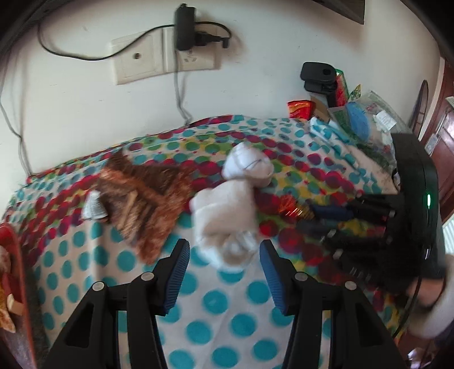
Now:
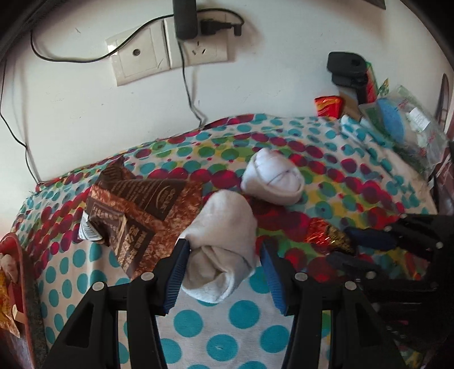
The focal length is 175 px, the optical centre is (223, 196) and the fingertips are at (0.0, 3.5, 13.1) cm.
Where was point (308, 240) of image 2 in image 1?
[279, 212]
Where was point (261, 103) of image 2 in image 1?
[240, 105]
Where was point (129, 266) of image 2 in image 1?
[135, 235]
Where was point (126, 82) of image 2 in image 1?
[126, 82]
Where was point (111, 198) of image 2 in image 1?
[123, 177]
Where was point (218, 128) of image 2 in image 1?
[201, 127]
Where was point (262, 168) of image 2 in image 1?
[240, 157]
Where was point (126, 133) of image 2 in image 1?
[121, 128]
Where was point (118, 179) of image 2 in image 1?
[125, 164]
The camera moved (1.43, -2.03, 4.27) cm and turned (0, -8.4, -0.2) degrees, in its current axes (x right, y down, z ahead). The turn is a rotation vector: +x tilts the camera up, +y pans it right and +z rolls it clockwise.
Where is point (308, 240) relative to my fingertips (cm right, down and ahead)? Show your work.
Match in image 1: (279, 212)
Lens distortion: too large to triangulate
Estimated depth: about 13.9 cm
Right of the camera: about 7.5 cm
Down from the camera: about 4.0 cm
Offset = (right, down, depth) - fingertips = (7.5, 4.0, 13.9) - (0.0, 3.5, 13.1) = (7.5, 0.5, 0.8) cm
Would the fingertips close on that exact spot? no
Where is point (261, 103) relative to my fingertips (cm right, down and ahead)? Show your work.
Match in image 1: (240, 105)
Lens distortion: too large to triangulate
Estimated depth: about 28.4 cm
Right of the camera: about 7.0 cm
Down from the camera: about -17.1 cm
Offset = (right, down, depth) - fingertips = (7.0, -17.1, 28.4) - (0.0, 3.5, 13.1) = (7.0, -20.6, 15.3) cm
Would the fingertips close on that exact spot? no
